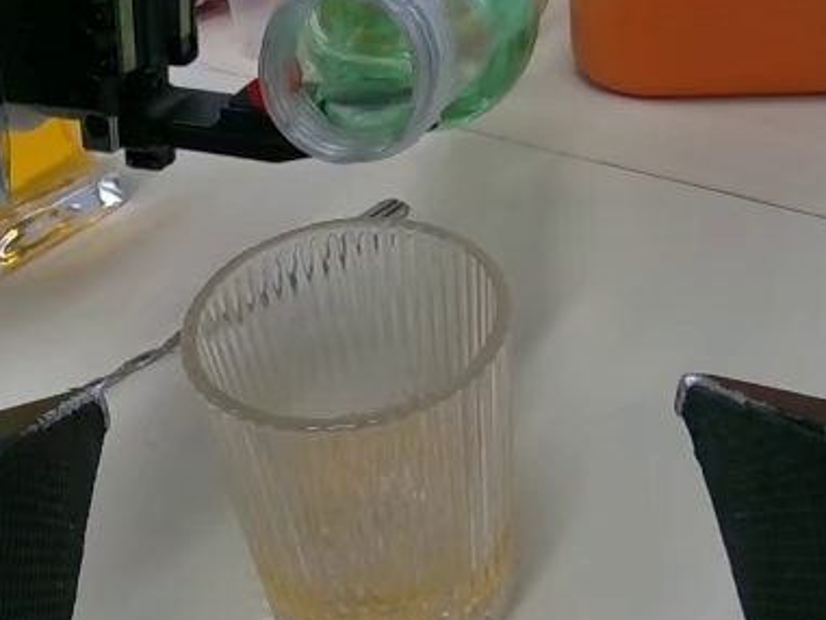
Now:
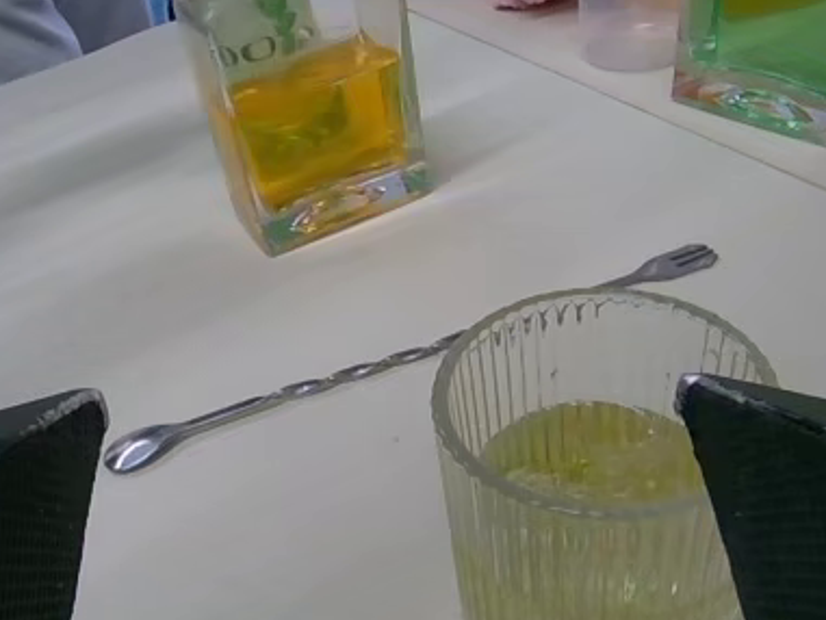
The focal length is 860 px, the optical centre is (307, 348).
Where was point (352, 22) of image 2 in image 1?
hidden
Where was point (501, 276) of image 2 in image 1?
[218, 264]
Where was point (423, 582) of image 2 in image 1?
[216, 574]
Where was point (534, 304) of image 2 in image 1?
[261, 252]
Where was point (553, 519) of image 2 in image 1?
[335, 442]
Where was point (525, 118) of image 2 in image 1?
hidden
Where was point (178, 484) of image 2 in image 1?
out of view
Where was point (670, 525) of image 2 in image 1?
[444, 417]
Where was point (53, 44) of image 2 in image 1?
out of view
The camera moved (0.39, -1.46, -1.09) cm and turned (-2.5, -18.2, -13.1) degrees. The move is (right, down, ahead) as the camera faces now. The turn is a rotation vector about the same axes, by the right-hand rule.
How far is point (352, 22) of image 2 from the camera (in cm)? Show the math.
Same point in image 1: hidden, so can't triangulate
Depth by eye: about 36.1 cm
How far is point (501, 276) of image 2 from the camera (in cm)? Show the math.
Same point in image 1: (218, 264)
Lens distortion: small
Without the rotation = (218, 264) rotated by (2.5, 18.2, 13.1) degrees = (519, 237)
Parallax in y = 237 - 276 = -39 px
Pixels from centre = 237 - 348 = -111 px
Depth = (focal length * move down - pixels from centre * move ahead) / parallax = (860 * (-1.46) - (-111) * (-1.09)) / (-39) = (-1255.6 - 120.99) / (-39) = -1376.59 / (-39) = 35.3 cm
